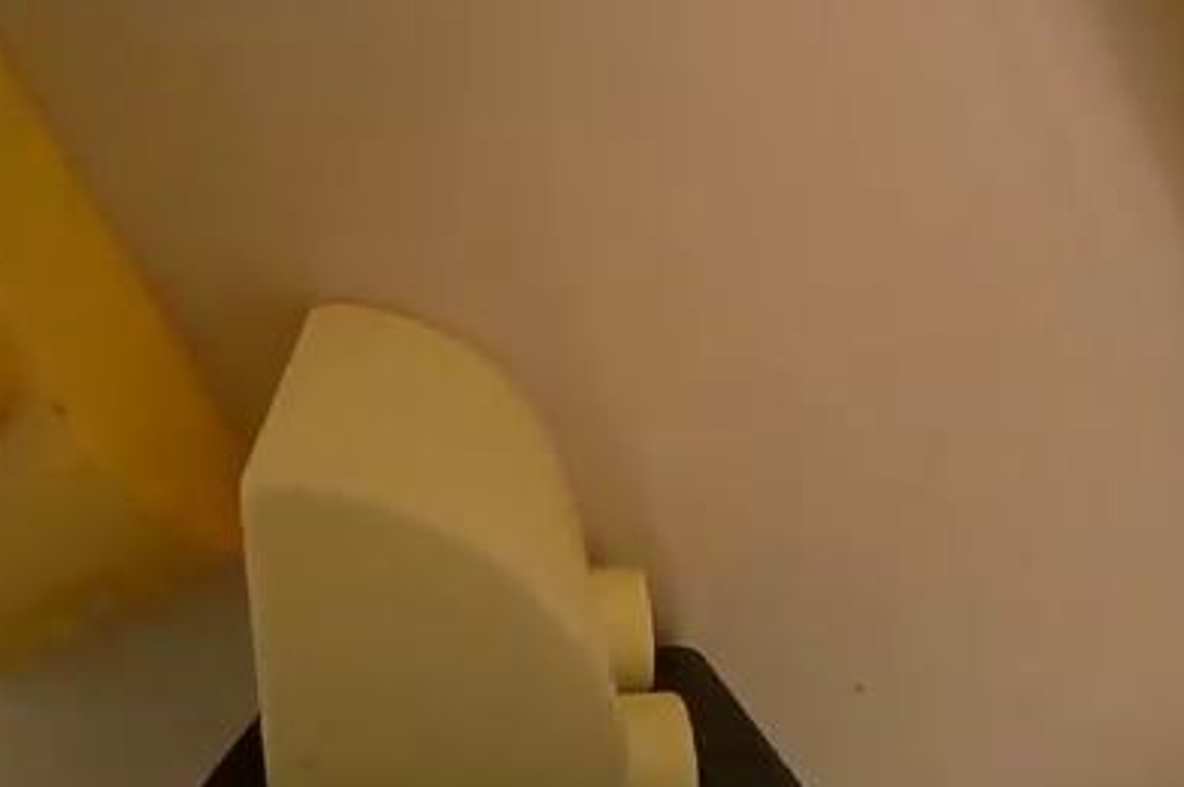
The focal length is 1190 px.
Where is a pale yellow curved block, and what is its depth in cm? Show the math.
Pixel: (440, 700)
Endpoints: (262, 678), (605, 645)
Apparent size = sqrt((605 - 262)^2 + (678 - 645)^2) = 345 px
Actual size ≈ 1.9 cm
Distance from the camera = focal length * actual size / apparent size = 1190 * 1.9 / 345 = 6.6 cm
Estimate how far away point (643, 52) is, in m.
0.08
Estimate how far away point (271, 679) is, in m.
0.06
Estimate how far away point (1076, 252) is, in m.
0.08
